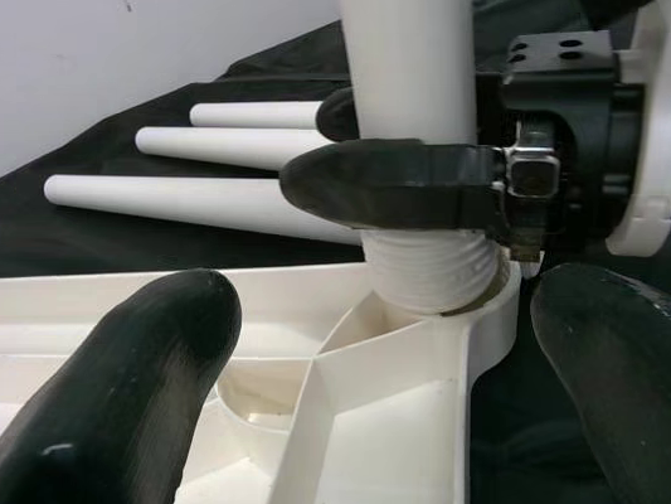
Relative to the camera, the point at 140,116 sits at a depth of 0.643 metres.
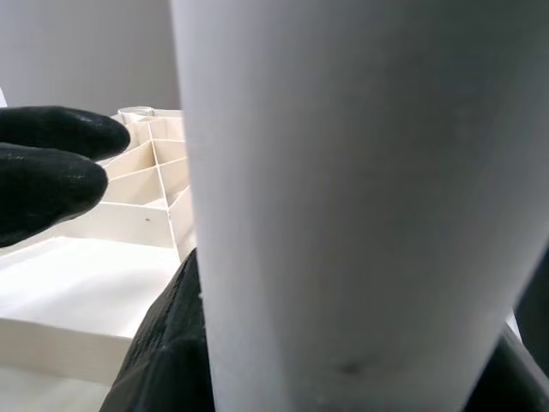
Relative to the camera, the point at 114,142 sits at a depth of 0.172 metres.
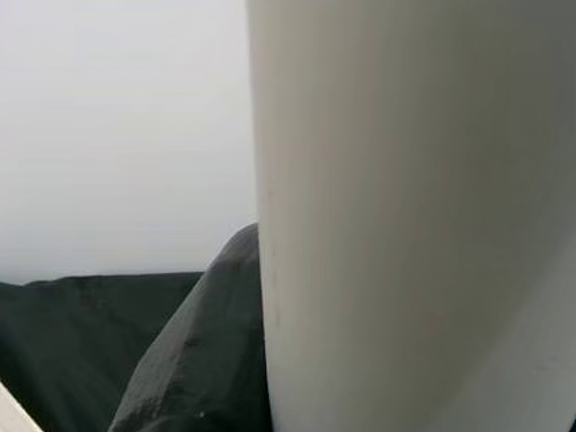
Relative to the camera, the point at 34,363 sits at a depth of 0.472 metres.
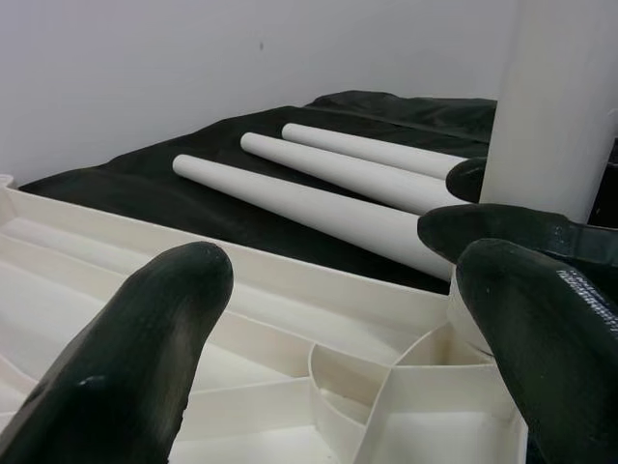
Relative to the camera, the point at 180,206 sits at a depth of 0.425 metres.
